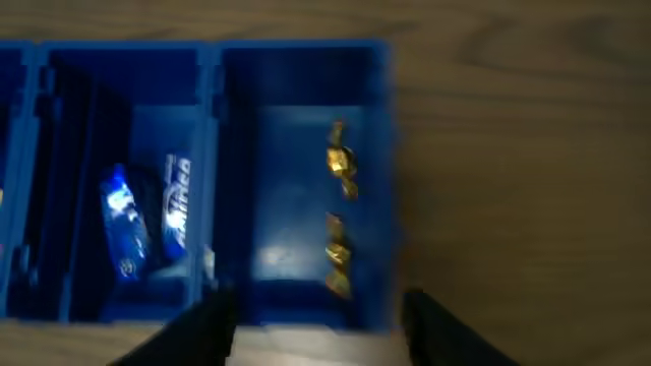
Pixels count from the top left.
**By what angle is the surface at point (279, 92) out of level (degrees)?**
86

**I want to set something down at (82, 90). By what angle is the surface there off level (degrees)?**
89

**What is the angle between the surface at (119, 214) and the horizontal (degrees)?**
6

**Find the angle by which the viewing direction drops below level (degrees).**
81

